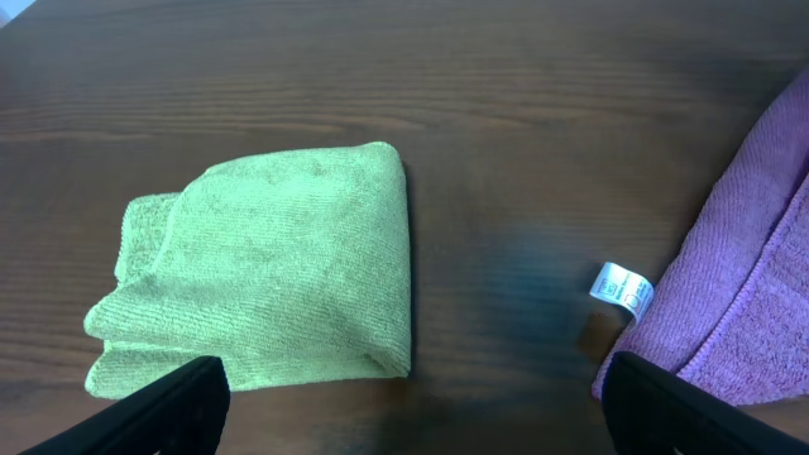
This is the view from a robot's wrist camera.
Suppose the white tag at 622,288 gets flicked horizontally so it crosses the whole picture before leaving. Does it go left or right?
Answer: left
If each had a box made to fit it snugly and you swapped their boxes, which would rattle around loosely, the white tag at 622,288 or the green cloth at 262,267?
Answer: the white tag
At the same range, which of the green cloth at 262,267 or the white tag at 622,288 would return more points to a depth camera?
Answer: the green cloth
